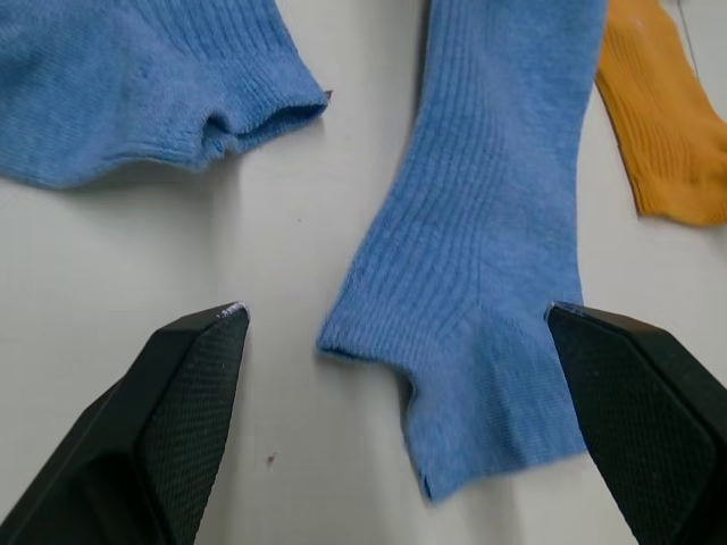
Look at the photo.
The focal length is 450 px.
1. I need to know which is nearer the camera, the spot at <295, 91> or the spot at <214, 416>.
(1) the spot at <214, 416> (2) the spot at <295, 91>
(1) the spot at <214, 416>
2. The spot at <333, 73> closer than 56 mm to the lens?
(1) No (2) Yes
(1) No
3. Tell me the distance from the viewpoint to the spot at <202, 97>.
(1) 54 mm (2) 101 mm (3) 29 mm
(2) 101 mm
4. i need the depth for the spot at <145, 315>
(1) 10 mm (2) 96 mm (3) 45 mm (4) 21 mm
(2) 96 mm
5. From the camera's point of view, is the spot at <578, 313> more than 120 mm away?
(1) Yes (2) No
(2) No
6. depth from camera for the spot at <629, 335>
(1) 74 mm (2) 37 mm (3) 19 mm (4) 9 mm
(1) 74 mm
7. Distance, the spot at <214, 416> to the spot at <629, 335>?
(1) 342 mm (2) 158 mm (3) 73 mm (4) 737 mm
(3) 73 mm
